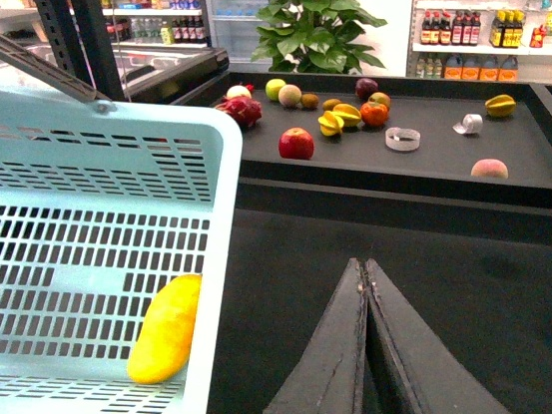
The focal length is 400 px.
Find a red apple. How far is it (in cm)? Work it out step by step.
Position in the image: (297, 143)
Opposite edges: (279, 141), (314, 144)
Apparent span = sqrt((314 - 279)**2 + (144 - 141)**2) = 35 px
True span ~ 9.1 cm
Depth = focal length * true span / apparent span = 400 * 9.1 / 35 = 104.0 cm
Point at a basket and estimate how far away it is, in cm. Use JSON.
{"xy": [99, 124], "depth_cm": 37.3}
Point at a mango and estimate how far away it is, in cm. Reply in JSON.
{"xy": [165, 328], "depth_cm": 43.0}
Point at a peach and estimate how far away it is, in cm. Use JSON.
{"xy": [488, 169], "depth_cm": 90.3}
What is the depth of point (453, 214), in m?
0.76
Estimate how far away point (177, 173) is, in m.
0.45
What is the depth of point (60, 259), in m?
0.51
